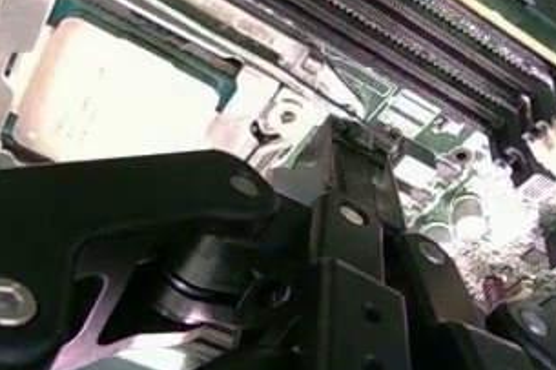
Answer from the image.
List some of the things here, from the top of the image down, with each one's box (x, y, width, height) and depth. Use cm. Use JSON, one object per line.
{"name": "cylindrical capacitor", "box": [450, 195, 37, 46], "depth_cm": 18.3}
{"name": "cylindrical capacitor", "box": [419, 222, 35, 28], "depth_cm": 19.6}

